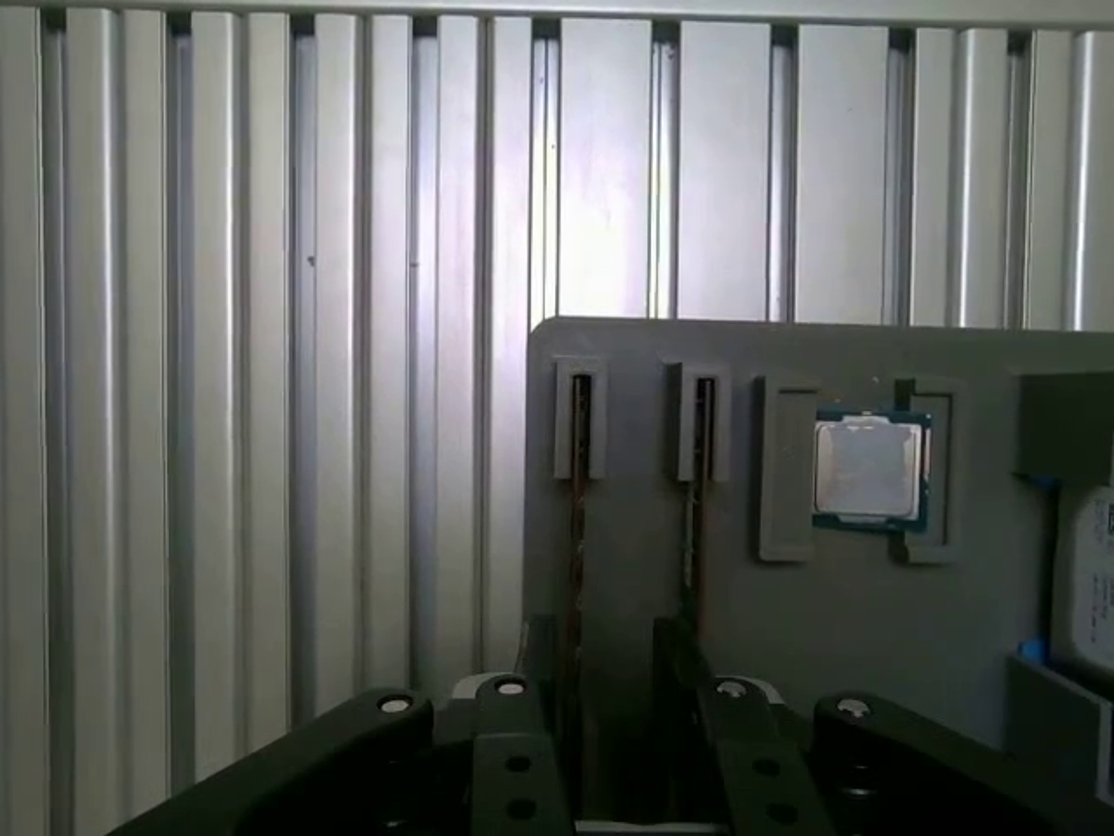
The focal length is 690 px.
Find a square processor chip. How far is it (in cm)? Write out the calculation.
Pixel: (872, 453)
Edges: (870, 528), (873, 413)
Size in pixels = sqrt((873 - 870)^2 + (528 - 413)^2) = 115 px
Actual size ≈ 3.6 cm
Depth = focal length * actual size / size in pixels = 690 * 3.6 / 115 = 21.6 cm
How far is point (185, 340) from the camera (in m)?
0.225
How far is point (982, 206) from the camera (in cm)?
22.8
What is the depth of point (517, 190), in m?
0.225
